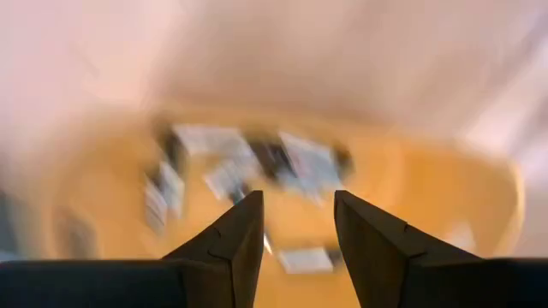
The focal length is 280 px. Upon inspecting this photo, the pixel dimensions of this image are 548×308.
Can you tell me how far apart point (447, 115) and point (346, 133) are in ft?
0.245

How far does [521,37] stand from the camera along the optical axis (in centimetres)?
17.8

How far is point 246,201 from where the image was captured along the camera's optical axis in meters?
0.094

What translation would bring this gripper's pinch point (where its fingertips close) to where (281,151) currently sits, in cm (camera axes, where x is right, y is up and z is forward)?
(-0.7, 2.3, 7.6)

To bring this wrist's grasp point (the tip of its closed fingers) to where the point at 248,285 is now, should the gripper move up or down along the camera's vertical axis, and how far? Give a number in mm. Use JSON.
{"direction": "down", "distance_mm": 20}

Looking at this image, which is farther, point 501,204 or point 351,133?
point 501,204

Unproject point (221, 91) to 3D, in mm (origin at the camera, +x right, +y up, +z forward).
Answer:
(-32, 39, 164)

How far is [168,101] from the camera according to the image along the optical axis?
0.162 meters

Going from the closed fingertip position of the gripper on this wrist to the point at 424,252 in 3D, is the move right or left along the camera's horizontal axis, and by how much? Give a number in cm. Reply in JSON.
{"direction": "right", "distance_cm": 2.3}

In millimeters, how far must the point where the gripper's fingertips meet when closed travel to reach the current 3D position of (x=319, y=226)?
114

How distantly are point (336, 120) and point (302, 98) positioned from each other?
2.8 cm

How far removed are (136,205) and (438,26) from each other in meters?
0.225

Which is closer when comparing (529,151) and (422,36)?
(422,36)

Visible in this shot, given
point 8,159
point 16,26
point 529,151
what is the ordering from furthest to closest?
point 529,151, point 8,159, point 16,26

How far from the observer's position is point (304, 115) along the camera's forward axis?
0.178 m

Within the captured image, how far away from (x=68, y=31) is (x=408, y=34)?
0.189 metres

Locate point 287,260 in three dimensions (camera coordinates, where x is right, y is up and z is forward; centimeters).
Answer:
(0.9, -8.2, 21.8)

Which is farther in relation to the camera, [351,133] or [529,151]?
[529,151]

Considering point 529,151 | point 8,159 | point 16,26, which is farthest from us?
point 529,151

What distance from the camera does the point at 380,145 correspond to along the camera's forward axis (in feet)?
0.641

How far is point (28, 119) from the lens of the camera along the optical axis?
0.154 m

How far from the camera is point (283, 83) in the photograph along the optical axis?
16.8 cm

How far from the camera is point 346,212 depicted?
9.1cm

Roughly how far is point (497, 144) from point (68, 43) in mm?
290

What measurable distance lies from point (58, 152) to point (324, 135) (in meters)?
0.164

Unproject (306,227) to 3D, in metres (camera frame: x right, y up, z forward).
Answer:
(0.024, -0.054, 0.214)

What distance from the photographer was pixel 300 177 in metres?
0.196
